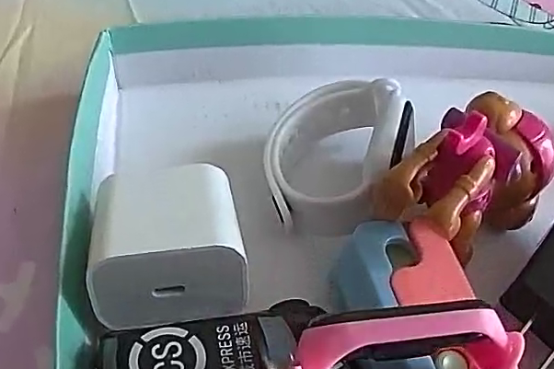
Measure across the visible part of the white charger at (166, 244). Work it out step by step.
True size ≈ 4.0 cm
Edges: (88, 255), (241, 234)
Size in pixels = √((241 - 88)² + (255 - 234)²) = 154 px
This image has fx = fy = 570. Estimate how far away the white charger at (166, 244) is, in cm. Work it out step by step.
Depth = focal length × true size / size in pixels = 570 × 4.0 / 154 = 14.8 cm
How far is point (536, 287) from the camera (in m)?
0.16
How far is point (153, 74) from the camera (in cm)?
21.8
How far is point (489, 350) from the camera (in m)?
0.12
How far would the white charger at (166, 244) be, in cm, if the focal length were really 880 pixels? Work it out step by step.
Depth = focal length × true size / size in pixels = 880 × 4.0 / 154 = 22.9 cm
